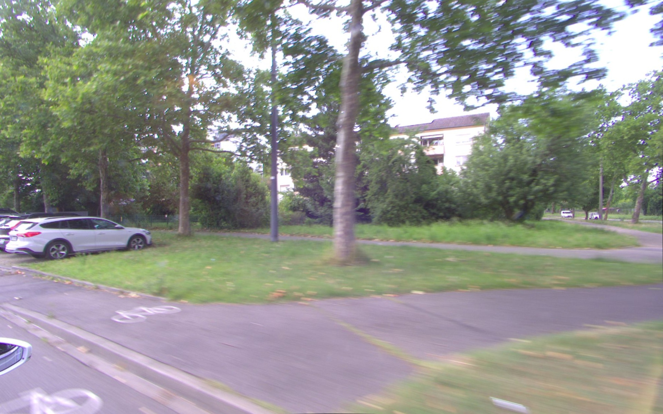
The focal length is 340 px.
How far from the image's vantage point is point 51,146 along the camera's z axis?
1237 centimetres

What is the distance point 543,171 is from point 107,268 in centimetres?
2139

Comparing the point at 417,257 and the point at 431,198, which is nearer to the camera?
the point at 417,257

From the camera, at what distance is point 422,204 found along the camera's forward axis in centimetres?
2427

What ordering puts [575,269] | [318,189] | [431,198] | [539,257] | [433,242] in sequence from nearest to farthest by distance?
[575,269] → [539,257] → [433,242] → [431,198] → [318,189]

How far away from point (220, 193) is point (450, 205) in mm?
16886

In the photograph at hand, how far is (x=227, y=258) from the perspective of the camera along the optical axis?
957cm

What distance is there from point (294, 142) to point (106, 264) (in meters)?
12.4

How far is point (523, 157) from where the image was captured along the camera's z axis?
66.9 feet

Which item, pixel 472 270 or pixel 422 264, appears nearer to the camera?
pixel 472 270

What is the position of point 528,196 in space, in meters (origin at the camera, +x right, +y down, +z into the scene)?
(11.58, -0.97, 19.93)

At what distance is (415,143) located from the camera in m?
22.2

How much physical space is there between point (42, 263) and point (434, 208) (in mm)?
21279

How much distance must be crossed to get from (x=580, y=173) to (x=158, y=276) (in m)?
22.0

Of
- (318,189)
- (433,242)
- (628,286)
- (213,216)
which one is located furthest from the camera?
(318,189)

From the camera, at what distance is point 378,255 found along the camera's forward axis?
10059 millimetres

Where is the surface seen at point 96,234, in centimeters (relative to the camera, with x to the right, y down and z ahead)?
(-893, 76, 1285)

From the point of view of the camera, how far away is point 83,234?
41.0 ft

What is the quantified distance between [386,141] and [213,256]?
7.94 meters

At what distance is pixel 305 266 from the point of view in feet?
26.5

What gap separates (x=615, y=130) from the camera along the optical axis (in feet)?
110

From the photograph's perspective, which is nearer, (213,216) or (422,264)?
(422,264)

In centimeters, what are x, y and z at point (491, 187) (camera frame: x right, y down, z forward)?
(1040, -161, 2204)
